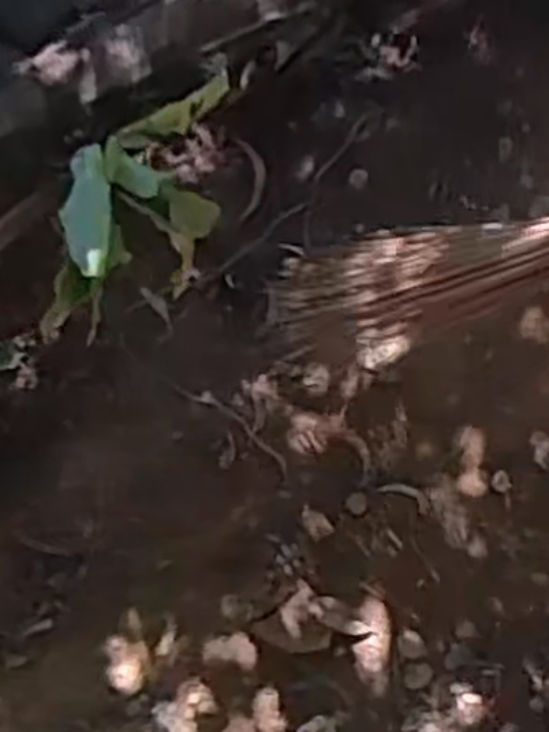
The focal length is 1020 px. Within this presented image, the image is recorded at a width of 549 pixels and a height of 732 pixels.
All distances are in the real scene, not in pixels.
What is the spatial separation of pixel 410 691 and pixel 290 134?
0.731 m

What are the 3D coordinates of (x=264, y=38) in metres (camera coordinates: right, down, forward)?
(-0.006, -0.331, 1.084)

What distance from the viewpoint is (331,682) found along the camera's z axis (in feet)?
3.801

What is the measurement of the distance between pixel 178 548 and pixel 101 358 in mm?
255

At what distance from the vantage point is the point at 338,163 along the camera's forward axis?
1366 millimetres

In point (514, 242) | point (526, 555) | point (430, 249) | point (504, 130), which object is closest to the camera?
point (514, 242)

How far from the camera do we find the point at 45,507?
4.168 ft

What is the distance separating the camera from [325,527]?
1.217 meters

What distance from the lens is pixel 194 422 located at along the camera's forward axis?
4.099 ft

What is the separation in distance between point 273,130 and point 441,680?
29.01 inches

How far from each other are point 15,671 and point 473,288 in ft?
2.376

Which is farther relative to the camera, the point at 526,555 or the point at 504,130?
the point at 504,130

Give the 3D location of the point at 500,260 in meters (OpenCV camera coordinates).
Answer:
(0.187, -0.087, 0.833)

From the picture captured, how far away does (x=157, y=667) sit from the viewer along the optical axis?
1.191 meters

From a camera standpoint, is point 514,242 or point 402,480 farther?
point 402,480

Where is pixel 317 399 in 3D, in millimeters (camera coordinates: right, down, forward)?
(56, 43, 1282)

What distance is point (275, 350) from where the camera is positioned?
1290mm

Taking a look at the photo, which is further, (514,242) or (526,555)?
(526,555)

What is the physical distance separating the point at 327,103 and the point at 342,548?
58.9 centimetres

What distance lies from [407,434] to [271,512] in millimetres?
192

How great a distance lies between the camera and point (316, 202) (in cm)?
135.1

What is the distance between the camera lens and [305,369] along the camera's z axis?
50.84 inches

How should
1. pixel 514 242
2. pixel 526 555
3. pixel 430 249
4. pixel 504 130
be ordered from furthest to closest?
pixel 504 130, pixel 526 555, pixel 430 249, pixel 514 242
